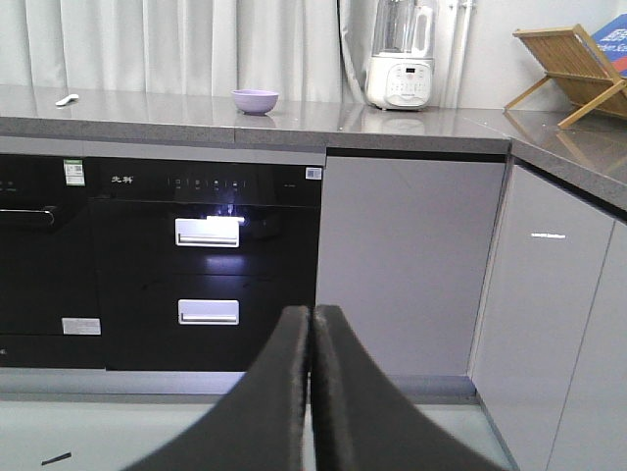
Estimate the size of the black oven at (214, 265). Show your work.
Real size ~ 58.0 cm
Edges: (96, 263), (315, 268)
Size in the image = sqrt((315 - 96)**2 + (268 - 263)**2) = 219 px
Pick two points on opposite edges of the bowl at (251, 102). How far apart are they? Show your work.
Real size ~ 11.1 cm
Edges: (235, 102), (275, 102)
Size in the image = 275 - 235 = 40 px
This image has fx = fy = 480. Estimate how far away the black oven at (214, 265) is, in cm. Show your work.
Depth = focal length * real size / size in the image = 480 * 58.0 / 219 = 127.1 cm
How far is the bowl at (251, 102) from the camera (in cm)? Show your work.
Depth = focal length * real size / size in the image = 480 * 11.1 / 40 = 133.2 cm
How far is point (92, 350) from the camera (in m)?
1.35
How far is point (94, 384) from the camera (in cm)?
141.6
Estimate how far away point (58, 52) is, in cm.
170.2
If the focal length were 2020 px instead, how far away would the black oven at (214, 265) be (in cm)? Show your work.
Depth = focal length * real size / size in the image = 2020 * 58.0 / 219 = 535.0 cm
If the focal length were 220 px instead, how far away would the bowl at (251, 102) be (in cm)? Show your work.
Depth = focal length * real size / size in the image = 220 * 11.1 / 40 = 61.0 cm
